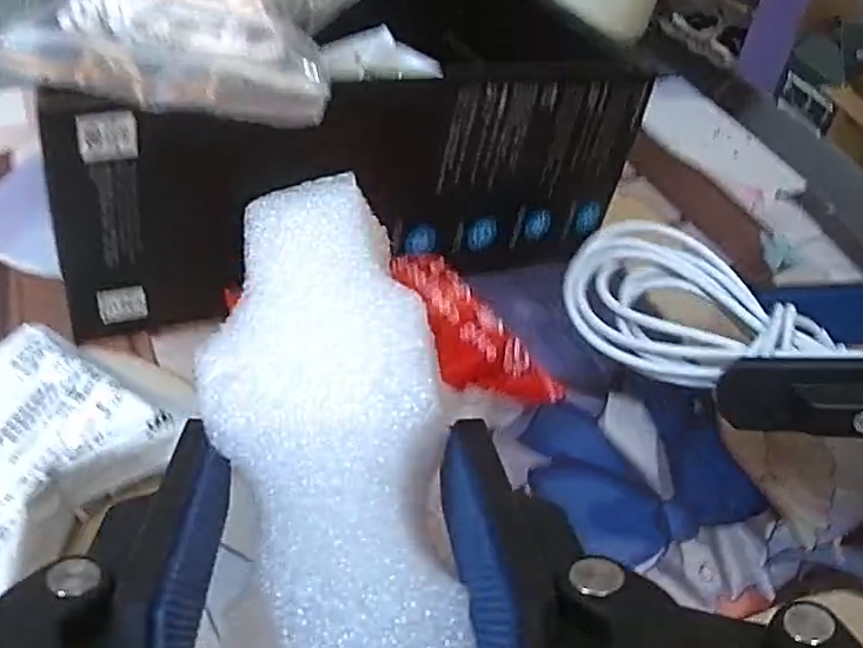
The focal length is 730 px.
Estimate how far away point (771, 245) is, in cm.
27.1
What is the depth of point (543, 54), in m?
0.248
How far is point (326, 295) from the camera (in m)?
0.122
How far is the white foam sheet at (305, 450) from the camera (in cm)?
11.8
